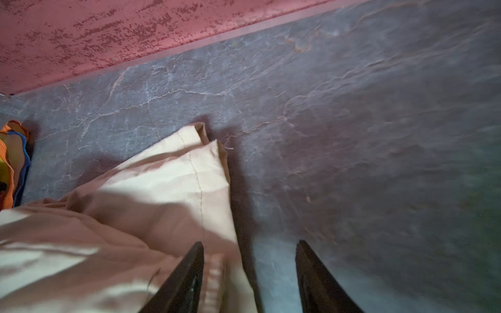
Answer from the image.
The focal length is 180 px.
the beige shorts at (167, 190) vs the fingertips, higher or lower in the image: Higher.
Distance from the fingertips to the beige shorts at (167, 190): 0.097 meters.
